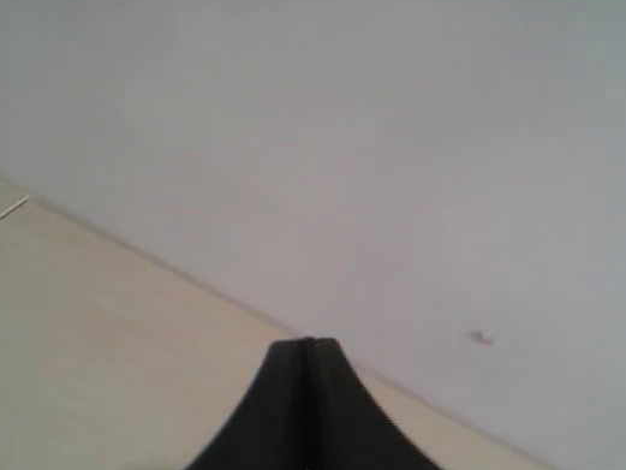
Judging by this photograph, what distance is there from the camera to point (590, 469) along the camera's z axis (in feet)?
2.269

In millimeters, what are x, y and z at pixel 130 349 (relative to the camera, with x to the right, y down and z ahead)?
(-184, 115, 595)

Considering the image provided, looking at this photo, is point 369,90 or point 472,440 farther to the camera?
point 472,440

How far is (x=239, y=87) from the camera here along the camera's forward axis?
0.551 metres

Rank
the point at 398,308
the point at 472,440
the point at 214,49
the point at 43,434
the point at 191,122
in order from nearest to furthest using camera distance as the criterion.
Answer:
the point at 43,434, the point at 214,49, the point at 191,122, the point at 398,308, the point at 472,440

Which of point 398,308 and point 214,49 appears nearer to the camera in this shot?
point 214,49

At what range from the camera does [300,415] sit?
0.093m

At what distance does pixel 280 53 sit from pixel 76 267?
0.328 meters

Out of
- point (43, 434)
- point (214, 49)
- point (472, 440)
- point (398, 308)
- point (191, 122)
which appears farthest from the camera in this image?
point (472, 440)

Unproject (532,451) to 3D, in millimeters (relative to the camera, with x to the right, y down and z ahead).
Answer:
(254, 250, 702)

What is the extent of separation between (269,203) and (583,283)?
31.1 centimetres

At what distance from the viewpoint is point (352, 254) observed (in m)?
0.620

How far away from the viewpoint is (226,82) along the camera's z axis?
0.551 metres

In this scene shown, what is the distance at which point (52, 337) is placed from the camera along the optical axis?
1.862ft

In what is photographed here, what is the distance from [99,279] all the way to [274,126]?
10.37 inches

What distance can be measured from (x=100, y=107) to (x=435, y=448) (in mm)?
514

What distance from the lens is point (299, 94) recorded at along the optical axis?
1.765 ft

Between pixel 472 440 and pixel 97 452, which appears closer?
pixel 97 452

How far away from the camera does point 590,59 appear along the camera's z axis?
45.6cm

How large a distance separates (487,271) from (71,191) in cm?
47.0

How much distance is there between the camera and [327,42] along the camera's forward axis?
19.88 inches

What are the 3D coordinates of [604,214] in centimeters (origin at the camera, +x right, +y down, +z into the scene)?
(25.2, -1.8, 52.2)

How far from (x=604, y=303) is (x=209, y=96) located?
42.2 cm
